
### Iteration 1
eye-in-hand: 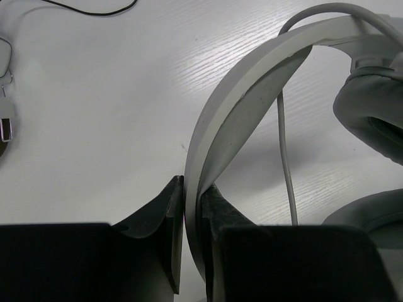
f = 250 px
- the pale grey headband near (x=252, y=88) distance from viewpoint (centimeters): 11.0
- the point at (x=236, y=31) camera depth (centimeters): 30.2
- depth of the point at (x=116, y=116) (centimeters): 30.8
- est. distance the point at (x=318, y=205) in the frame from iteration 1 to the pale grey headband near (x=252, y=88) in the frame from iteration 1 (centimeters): 25.2
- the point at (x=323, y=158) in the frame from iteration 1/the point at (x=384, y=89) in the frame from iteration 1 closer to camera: point at (x=384, y=89) in the frame from iteration 1

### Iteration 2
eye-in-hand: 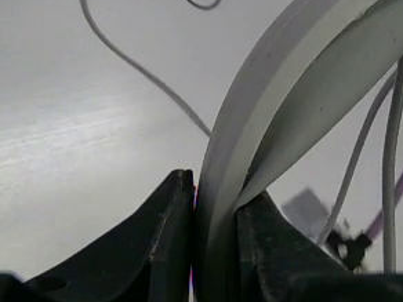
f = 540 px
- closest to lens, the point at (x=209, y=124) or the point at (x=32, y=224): point at (x=32, y=224)

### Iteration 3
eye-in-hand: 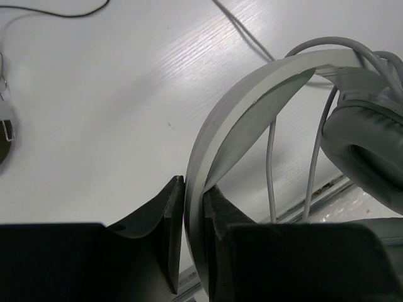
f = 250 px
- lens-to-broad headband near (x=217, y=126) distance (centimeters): 11.2
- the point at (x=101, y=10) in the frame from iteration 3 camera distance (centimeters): 33.5
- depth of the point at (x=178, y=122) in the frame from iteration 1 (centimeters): 30.7
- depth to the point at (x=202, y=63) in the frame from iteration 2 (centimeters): 61.6
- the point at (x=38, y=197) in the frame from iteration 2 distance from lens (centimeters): 48.8
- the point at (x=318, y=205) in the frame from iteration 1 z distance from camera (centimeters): 30.9
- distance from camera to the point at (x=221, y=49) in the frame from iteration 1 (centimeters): 30.3
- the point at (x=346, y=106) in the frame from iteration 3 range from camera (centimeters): 16.1
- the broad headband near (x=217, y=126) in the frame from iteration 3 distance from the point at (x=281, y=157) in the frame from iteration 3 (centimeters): 26.5
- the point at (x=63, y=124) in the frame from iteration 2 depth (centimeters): 51.9
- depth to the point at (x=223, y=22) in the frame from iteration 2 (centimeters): 64.8
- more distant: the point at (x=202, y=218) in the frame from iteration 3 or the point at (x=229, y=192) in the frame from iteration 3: point at (x=229, y=192) in the frame from iteration 3
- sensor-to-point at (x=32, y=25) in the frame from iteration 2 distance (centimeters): 53.2
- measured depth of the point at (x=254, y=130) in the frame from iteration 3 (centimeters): 12.4
